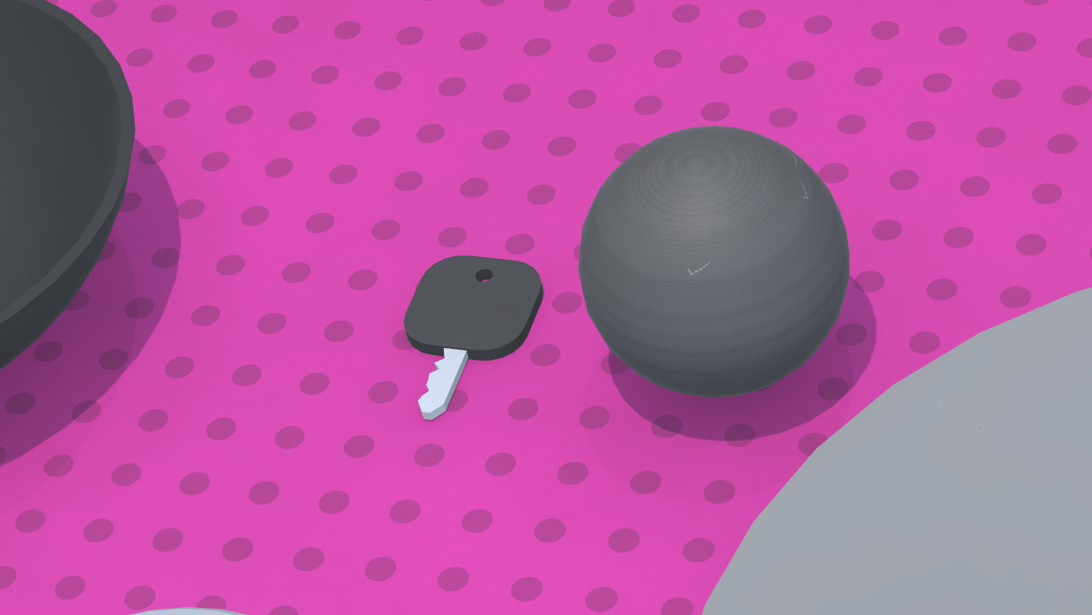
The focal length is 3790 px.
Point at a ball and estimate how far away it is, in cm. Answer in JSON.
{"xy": [714, 261], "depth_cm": 76.7}
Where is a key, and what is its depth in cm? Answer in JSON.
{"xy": [469, 318], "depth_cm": 83.1}
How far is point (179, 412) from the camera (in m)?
0.829
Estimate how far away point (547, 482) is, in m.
0.797
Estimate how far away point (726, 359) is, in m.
0.775
